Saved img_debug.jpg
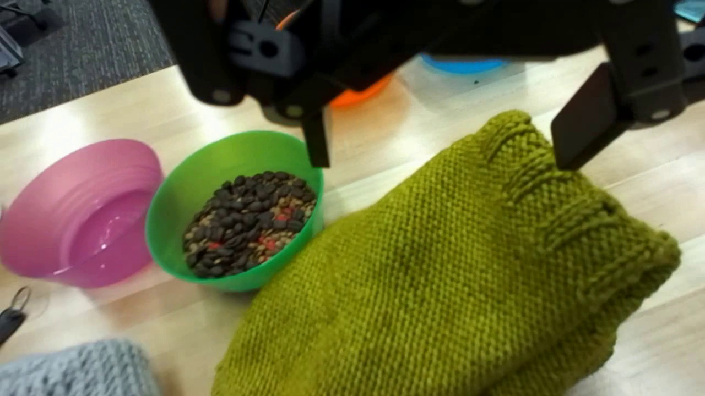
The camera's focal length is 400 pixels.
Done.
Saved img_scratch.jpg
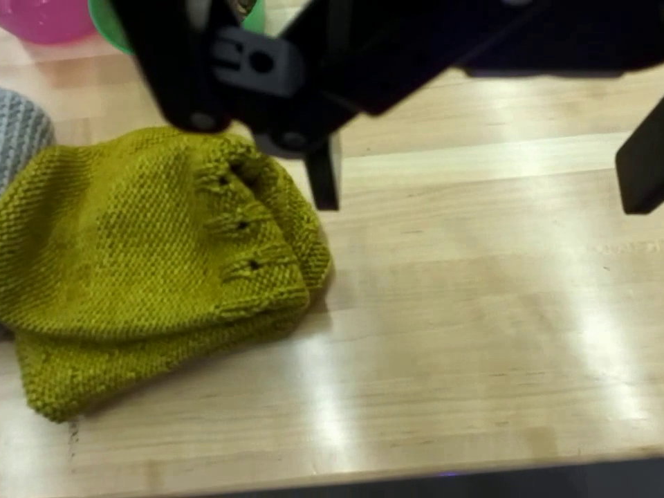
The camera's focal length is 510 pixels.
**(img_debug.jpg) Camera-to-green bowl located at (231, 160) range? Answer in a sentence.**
It's about 366 mm away.

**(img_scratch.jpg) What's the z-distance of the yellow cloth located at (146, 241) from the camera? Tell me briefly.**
248 mm, roughly.

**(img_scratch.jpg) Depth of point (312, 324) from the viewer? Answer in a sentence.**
I'd say 274 mm.

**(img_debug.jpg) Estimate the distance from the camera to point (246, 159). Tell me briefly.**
367 mm or so.

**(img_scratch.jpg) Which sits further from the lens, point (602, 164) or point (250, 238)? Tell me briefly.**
Farther: point (602, 164)

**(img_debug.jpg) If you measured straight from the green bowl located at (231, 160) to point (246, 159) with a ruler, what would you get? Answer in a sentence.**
They're about 13 mm apart.

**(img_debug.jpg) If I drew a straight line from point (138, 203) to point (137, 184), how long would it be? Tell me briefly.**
approx 19 mm

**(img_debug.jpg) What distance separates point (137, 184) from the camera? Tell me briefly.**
Maybe 403 mm.

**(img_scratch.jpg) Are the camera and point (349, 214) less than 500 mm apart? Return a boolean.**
true

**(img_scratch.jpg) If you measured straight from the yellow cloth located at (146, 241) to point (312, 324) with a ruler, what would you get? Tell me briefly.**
Looks like 93 mm.

